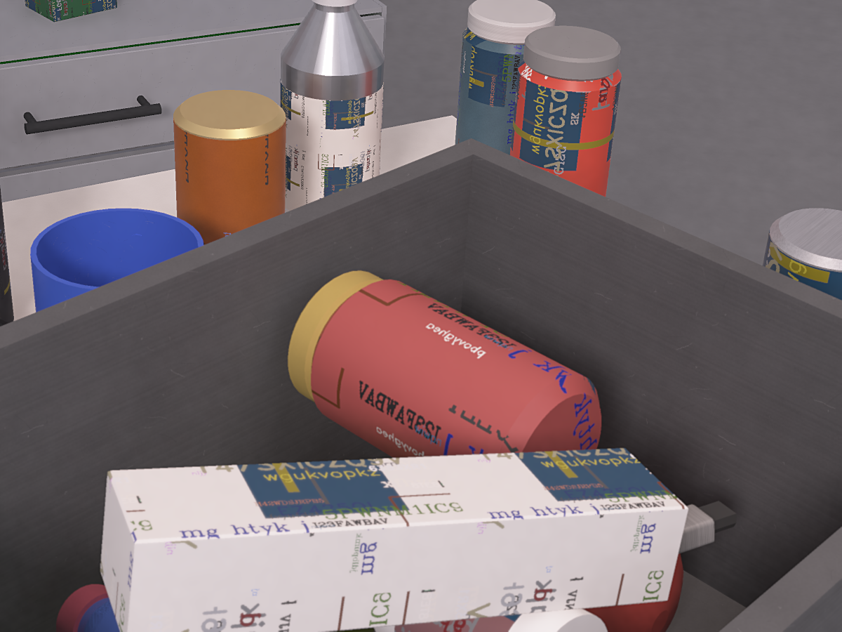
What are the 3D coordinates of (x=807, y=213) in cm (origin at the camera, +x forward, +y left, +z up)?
(79.3, -20.8, 5.5)

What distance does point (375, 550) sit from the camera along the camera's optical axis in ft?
1.528

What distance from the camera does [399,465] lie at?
1.656ft

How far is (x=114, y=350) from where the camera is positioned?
1.957 feet

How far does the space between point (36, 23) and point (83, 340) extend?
3.292ft

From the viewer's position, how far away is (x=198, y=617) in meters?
0.451

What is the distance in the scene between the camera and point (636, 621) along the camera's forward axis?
2.013 feet

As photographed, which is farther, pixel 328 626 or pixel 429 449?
pixel 429 449

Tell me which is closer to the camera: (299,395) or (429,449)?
(429,449)

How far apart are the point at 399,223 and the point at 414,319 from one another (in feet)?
0.290

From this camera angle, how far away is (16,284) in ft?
3.029

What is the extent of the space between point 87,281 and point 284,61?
0.701ft

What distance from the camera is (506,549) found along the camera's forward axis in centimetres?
48.5

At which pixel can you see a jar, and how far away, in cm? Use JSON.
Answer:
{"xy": [567, 104], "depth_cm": 92.0}

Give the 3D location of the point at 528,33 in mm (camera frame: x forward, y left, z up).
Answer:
(987, -72, 189)

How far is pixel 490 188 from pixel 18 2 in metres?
0.983

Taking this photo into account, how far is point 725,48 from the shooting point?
10.410 feet

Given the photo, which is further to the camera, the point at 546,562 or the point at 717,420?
the point at 717,420
